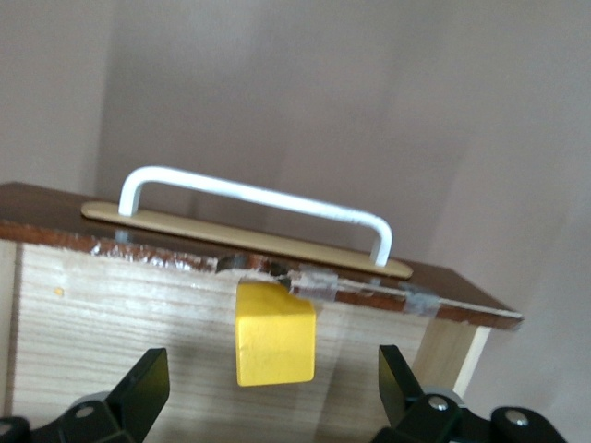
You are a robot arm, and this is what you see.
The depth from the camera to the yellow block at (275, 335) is 0.21 m.
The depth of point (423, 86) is 0.35 m.
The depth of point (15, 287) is 0.24 m.
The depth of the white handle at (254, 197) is 0.21 m.
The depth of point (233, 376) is 0.28 m.
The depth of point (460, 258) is 0.41 m.
